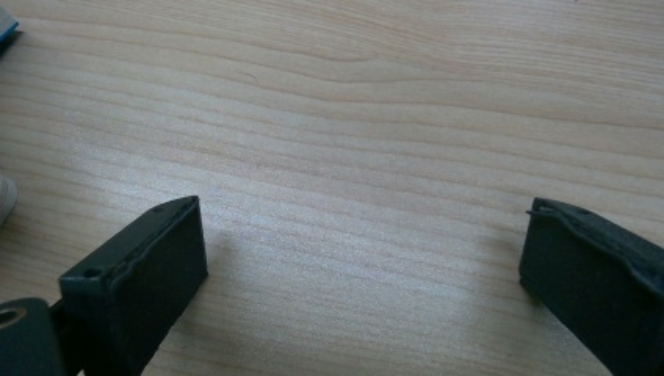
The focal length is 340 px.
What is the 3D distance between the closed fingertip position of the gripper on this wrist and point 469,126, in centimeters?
4.7

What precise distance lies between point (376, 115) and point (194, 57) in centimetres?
7.2

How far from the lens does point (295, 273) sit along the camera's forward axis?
0.097 meters

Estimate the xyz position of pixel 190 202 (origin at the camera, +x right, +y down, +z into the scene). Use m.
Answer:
(-0.033, 0.004, 0.079)

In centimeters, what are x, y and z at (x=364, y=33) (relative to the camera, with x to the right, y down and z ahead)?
(1.3, -6.0, 13.2)

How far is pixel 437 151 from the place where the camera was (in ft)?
0.366

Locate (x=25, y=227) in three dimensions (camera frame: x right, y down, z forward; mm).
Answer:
(-93, 12, 103)

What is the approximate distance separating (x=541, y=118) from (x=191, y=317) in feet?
0.416

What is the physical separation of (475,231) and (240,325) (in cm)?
7.2

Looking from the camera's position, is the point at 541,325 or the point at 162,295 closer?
the point at 162,295

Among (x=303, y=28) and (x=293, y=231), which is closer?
(x=293, y=231)

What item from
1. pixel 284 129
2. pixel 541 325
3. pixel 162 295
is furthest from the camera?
pixel 284 129

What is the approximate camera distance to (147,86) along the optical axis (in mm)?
123

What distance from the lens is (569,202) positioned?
104 millimetres

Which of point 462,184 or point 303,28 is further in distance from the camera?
point 303,28

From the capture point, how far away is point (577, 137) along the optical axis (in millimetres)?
113

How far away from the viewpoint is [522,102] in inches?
4.65

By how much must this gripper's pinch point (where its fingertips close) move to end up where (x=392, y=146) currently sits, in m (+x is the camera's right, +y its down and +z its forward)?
(0.011, -0.020, 0.000)

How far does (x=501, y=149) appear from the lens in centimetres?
11.1

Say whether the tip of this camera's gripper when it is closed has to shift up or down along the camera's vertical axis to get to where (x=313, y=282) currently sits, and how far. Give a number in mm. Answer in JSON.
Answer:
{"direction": "down", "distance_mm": 20}

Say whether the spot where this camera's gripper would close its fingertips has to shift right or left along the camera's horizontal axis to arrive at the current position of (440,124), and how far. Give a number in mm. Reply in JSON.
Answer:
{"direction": "right", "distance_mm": 28}

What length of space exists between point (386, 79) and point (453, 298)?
0.253 feet

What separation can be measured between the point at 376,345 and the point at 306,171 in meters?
0.055

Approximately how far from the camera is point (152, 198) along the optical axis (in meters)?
0.107

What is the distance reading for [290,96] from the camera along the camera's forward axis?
0.396 feet

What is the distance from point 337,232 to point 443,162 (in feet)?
0.137

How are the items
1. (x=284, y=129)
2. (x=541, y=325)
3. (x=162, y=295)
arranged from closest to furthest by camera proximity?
(x=162, y=295)
(x=541, y=325)
(x=284, y=129)
